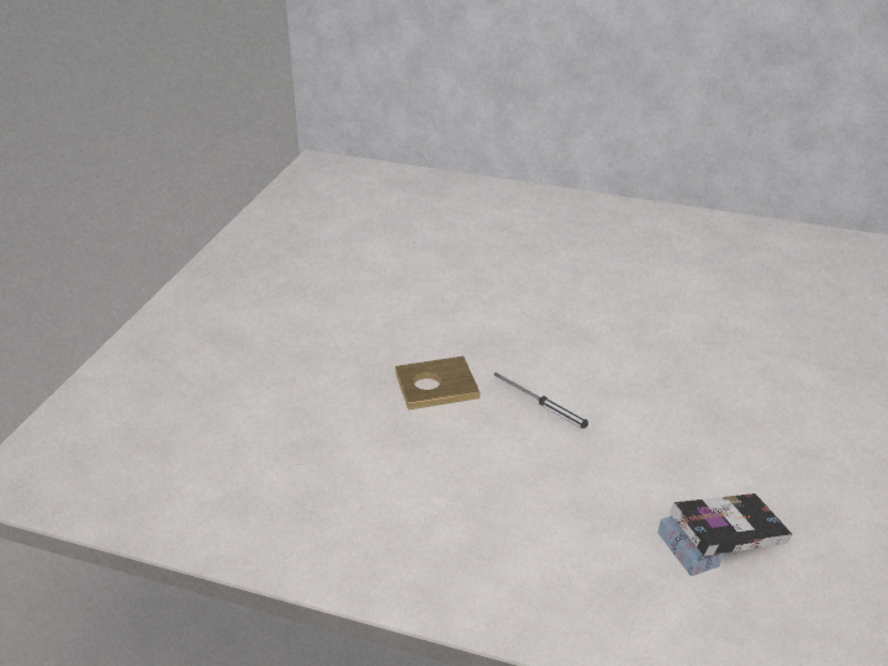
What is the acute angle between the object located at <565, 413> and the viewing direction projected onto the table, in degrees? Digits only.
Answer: 48
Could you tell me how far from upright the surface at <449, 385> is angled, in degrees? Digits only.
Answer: 90
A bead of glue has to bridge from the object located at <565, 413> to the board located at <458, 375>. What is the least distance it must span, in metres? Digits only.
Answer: 0.03
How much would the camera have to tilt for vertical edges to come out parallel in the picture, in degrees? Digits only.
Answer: 36
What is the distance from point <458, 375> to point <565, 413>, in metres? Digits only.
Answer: 0.14
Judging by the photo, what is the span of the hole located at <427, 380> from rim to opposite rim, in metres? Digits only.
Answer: 0.03
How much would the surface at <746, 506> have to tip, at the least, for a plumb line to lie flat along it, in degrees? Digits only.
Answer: 76
